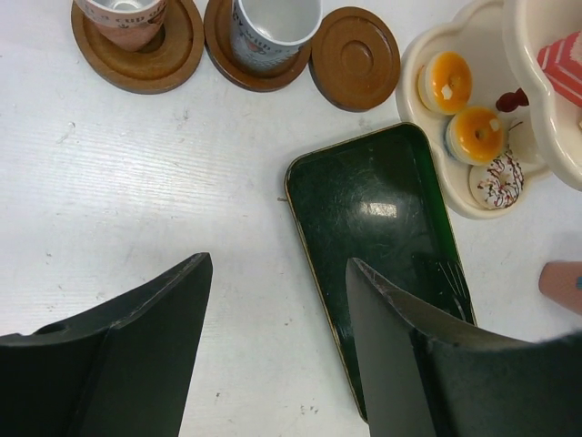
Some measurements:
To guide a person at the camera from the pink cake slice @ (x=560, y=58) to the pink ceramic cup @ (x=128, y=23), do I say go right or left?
Left.
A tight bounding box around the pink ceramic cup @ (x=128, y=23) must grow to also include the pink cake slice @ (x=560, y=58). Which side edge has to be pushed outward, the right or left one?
Right.
